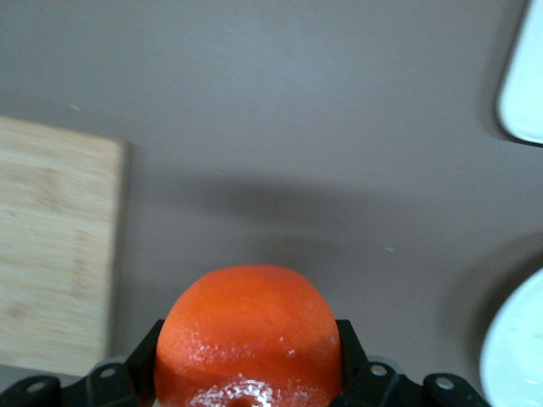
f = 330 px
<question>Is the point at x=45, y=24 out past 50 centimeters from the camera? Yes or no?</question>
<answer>no</answer>
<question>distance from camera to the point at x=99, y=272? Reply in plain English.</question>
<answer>The distance from the camera to the point at x=99, y=272 is 30.1 centimeters.</answer>
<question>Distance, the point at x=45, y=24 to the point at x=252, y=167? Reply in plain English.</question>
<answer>The 3D distance between the point at x=45, y=24 and the point at x=252, y=167 comes to 20.3 centimeters.</answer>
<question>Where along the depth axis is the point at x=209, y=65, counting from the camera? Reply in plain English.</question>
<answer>The depth of the point at x=209, y=65 is 27.4 centimeters.</answer>
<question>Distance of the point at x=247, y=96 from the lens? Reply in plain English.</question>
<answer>The picture puts the point at x=247, y=96 at a depth of 28.1 centimeters.</answer>
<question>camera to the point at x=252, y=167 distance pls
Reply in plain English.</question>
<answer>The range from the camera to the point at x=252, y=167 is 29.5 centimeters.</answer>
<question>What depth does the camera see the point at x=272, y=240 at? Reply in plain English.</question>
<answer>The picture puts the point at x=272, y=240 at a depth of 31.1 centimeters.</answer>
